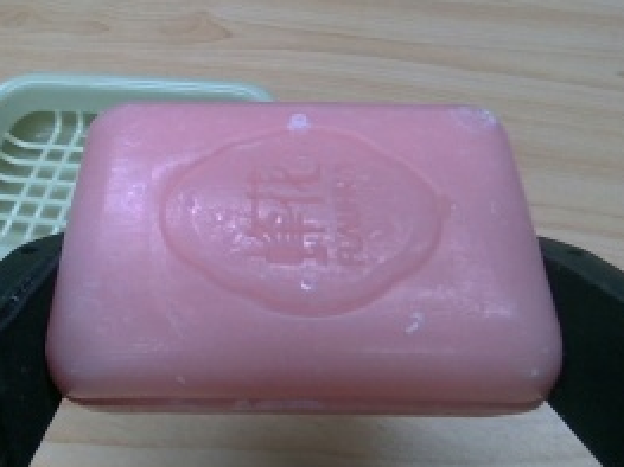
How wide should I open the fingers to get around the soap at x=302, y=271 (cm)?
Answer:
4.8 cm
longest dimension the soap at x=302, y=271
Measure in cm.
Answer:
6.9 cm
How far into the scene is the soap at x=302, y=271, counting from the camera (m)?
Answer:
0.072 m
